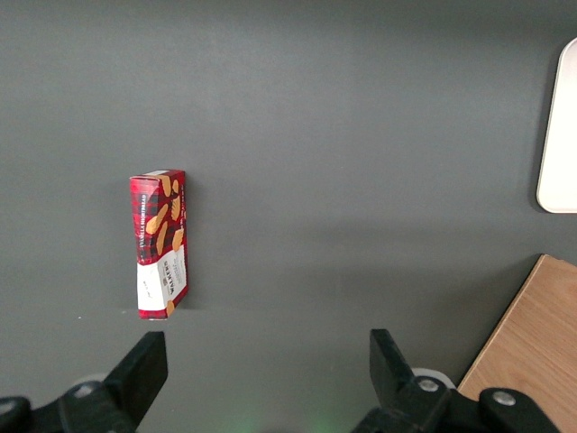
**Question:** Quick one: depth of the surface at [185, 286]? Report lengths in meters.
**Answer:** ~0.556 meters

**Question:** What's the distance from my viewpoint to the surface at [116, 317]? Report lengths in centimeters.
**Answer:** ~58.1 centimeters

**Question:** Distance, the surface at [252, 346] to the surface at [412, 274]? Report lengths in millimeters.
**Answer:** ~298 millimeters

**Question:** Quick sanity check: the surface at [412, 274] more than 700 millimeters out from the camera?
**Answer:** no

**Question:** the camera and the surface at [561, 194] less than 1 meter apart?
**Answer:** yes

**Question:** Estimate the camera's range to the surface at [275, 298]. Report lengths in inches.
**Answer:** ~22.9 inches

